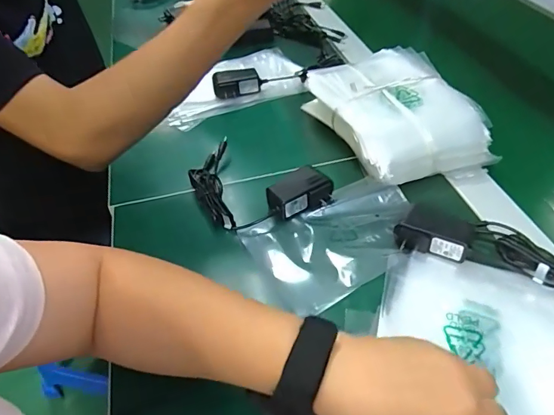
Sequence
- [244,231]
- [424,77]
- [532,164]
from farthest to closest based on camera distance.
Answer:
[532,164] > [424,77] > [244,231]

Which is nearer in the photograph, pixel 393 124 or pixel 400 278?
pixel 400 278

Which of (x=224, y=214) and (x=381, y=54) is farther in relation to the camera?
(x=381, y=54)

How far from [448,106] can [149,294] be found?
1.385 feet

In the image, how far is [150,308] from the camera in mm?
311

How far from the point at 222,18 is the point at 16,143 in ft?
0.865

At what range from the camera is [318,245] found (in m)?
0.459

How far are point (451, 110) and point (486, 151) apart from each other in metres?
0.067

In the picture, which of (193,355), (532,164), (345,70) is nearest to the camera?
(193,355)

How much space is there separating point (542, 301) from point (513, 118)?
712 millimetres

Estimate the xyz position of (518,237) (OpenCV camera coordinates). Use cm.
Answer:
(24.5, 3.0, 43.3)

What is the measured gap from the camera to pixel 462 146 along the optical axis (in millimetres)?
514

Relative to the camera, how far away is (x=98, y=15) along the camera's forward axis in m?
0.969

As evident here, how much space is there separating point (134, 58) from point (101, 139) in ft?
0.283

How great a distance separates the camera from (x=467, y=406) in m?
0.242

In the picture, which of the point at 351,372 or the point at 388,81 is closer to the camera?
the point at 351,372

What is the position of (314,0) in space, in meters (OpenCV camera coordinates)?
(0.081, -0.441, 0.907)

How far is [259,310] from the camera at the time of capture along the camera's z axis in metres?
0.289

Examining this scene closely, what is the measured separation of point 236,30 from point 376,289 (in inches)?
11.60

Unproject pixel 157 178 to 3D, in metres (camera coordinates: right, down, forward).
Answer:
(-0.162, -0.039, 0.582)

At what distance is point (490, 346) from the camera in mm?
344

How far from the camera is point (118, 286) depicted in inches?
12.29

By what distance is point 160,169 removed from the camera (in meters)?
0.600
